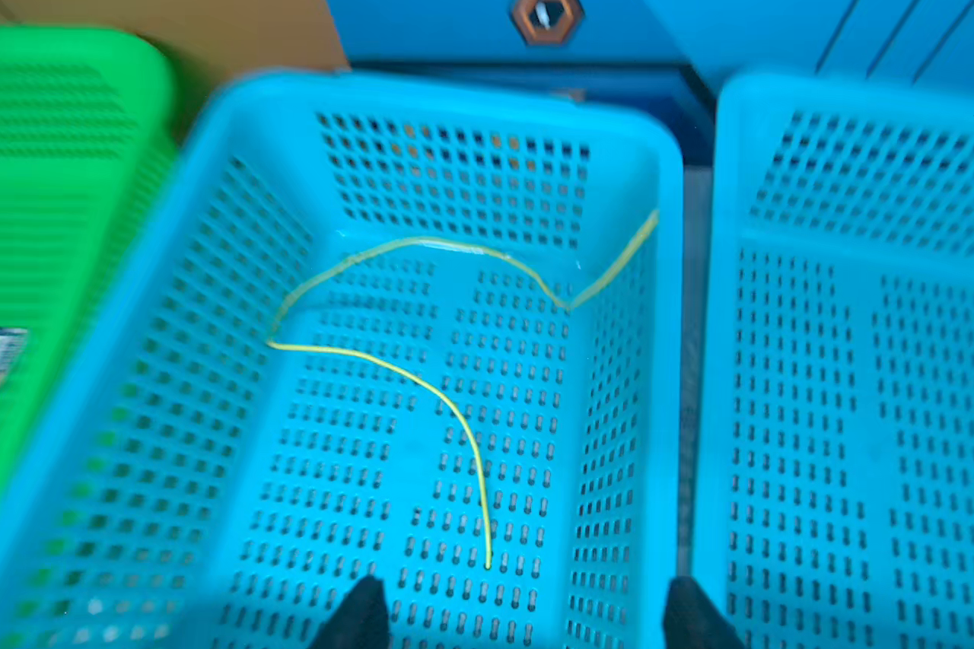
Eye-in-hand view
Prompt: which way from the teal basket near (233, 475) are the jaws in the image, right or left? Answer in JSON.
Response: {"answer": "right"}

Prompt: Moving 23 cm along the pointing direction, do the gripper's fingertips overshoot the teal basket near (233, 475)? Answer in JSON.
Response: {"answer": true}

